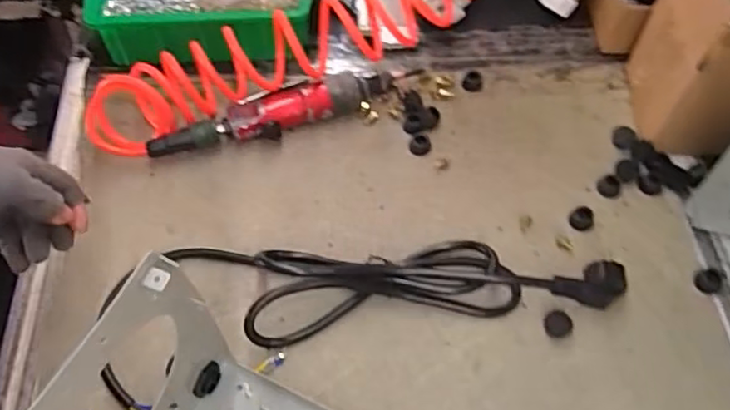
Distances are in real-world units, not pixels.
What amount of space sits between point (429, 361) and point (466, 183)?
19.1 centimetres

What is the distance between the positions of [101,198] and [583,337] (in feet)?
1.612

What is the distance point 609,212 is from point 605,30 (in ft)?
0.764

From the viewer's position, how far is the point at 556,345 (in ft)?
1.821

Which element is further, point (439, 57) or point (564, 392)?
point (439, 57)

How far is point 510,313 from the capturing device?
57.1cm

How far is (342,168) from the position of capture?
2.182 ft

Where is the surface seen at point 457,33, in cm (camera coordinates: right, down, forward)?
(11.1, -20.6, 76.0)

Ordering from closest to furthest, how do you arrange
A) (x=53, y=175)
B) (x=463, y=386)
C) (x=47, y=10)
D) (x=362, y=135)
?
(x=53, y=175), (x=463, y=386), (x=362, y=135), (x=47, y=10)

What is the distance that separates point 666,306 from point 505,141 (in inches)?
8.79

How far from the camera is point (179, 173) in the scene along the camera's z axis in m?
0.676

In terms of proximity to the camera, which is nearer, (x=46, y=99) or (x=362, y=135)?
(x=362, y=135)

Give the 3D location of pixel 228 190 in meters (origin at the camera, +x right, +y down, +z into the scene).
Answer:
(-0.144, -0.015, 0.662)

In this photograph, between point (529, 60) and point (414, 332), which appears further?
point (529, 60)

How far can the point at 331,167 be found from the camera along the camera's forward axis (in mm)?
666

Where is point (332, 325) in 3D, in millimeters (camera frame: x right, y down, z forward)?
(-29, 109, 573)

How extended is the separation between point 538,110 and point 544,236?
0.515 feet

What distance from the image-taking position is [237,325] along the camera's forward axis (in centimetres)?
57.4

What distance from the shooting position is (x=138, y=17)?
69.1 cm

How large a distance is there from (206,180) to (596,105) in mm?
436

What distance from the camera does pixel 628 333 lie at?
1.841 feet

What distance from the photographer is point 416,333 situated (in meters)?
0.569

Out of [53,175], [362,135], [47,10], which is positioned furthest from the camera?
[47,10]
